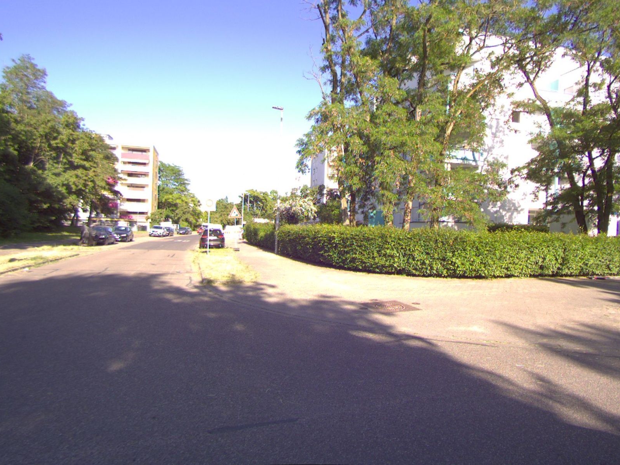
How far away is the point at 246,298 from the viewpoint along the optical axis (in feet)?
28.8

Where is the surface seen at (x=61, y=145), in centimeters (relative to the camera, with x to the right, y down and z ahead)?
(-2479, -838, 3814)

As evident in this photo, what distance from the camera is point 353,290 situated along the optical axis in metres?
9.90

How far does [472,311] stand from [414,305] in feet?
3.84

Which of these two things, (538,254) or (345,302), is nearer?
(345,302)

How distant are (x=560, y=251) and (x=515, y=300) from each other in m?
6.00

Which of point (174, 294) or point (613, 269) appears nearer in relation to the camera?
point (174, 294)

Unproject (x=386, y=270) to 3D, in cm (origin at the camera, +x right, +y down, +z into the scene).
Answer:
(271, 128, 1344)

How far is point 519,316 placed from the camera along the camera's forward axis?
7518 mm

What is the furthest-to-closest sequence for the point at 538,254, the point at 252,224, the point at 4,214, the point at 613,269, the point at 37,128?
the point at 37,128, the point at 252,224, the point at 4,214, the point at 613,269, the point at 538,254

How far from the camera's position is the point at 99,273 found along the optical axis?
1189 centimetres

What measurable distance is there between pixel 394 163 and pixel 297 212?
33917 mm

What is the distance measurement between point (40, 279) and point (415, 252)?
36.7 ft

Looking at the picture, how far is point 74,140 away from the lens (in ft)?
124

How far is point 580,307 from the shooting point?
27.3ft

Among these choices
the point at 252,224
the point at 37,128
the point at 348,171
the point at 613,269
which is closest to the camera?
the point at 613,269

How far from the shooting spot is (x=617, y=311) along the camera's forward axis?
801 centimetres

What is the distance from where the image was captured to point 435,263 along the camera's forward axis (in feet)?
40.6

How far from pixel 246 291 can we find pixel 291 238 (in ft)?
33.3

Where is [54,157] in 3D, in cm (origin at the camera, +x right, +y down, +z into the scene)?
(-2565, -723, 3839)

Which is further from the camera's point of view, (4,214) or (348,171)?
(4,214)

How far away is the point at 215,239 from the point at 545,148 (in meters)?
21.8

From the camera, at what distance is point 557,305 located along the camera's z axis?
843 cm
